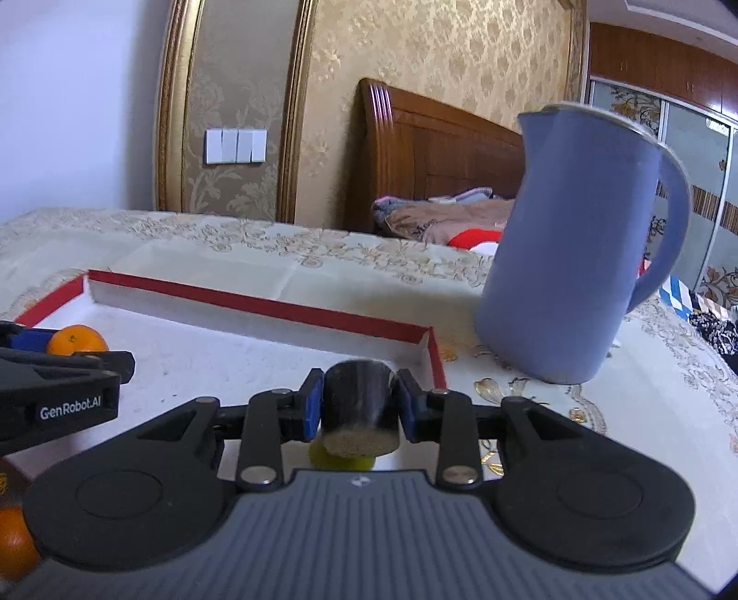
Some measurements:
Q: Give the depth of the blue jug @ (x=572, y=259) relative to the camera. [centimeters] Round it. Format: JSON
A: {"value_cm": 23}
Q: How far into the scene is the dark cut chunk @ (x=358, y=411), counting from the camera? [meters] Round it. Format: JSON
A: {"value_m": 0.12}
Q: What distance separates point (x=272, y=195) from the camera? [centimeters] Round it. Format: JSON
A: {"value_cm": 94}
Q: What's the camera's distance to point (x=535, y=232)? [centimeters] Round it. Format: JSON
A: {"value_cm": 25}
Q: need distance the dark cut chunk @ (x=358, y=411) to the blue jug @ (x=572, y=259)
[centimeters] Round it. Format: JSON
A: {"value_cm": 21}
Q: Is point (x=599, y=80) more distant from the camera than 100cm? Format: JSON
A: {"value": true}
